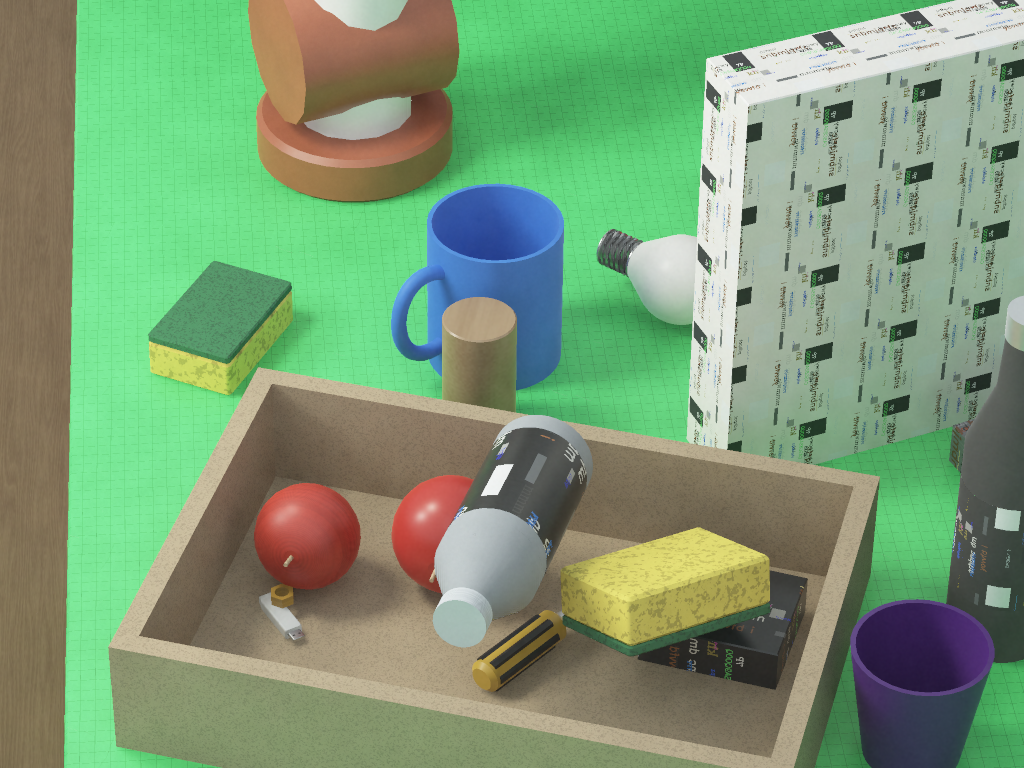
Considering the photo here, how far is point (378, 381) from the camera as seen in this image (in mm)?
2246

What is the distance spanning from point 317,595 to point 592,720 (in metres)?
0.19

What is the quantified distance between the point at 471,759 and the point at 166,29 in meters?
0.83

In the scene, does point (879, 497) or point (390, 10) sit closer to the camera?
point (879, 497)

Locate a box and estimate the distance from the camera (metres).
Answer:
(858,232), 2.083 metres

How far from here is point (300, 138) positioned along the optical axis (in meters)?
2.40

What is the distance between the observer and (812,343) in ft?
6.96

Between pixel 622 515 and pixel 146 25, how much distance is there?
664 millimetres

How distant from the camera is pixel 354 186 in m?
2.39

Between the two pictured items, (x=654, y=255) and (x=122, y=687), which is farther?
(x=654, y=255)

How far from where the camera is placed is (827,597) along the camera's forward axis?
1.97 metres

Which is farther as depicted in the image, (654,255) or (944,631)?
(654,255)

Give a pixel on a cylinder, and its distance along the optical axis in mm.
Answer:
(480, 353), 2147 mm

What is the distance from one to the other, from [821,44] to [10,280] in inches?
71.45

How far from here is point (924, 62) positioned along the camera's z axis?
2.03m

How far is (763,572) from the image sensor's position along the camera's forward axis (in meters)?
1.99

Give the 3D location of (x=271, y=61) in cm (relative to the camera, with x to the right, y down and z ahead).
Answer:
(-16.2, -21.8, 238.9)

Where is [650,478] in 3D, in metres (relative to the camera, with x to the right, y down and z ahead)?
(0.082, 0.056, 2.087)

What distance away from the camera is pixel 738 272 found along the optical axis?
2062 mm
